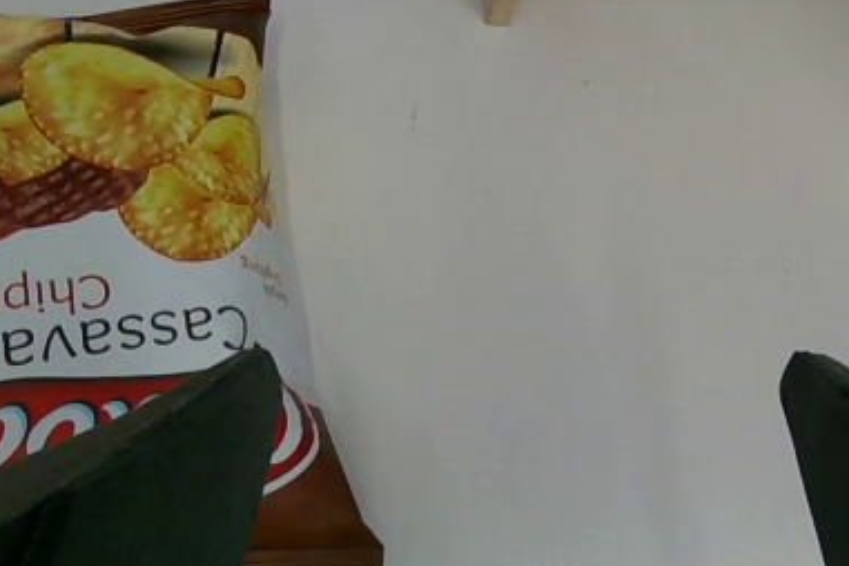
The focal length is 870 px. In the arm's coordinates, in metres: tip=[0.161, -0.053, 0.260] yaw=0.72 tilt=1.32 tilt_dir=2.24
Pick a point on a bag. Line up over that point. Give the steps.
Bag: pixel (88, 248)
Going straight down, the gripper lands at: (417, 560)
Gap right in the image ≈ -0.135 m
Gap up in the image ≈ 0.096 m
Image right, in the arm's axes = (cos(yaw), sin(yaw)) = (cos(0.72), sin(0.72)) = (0.752, 0.659)
Image up, in the arm's axes = (-sin(yaw), cos(yaw)) = (-0.659, 0.752)
Move = gap right × image right + gap up × image up = -0.135 × (0.752, 0.659) + 0.096 × (-0.659, 0.752) = (-0.165, -0.017) m
Goal = tip + move = (0.161, -0.053) + (-0.165, -0.017) = (-0.004, -0.070) m
Length of the move = √((-0.165)² + (-0.017)²) = 0.166 m
Lined up before the move (within 0.02 m)? 0.166 ≥ 0.02, so no
